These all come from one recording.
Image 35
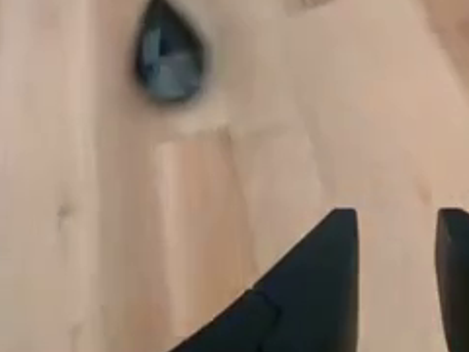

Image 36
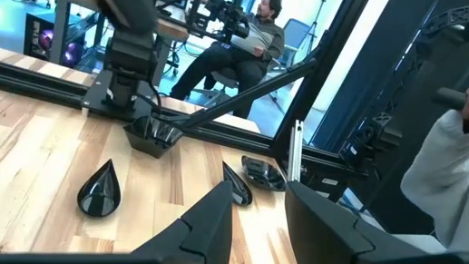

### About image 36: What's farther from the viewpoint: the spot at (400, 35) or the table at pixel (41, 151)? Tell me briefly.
That's the spot at (400, 35).

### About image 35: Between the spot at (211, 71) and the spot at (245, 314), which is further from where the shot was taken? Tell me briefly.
The spot at (211, 71) is the more distant one.

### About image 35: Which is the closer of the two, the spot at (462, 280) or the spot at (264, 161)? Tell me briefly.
the spot at (462, 280)

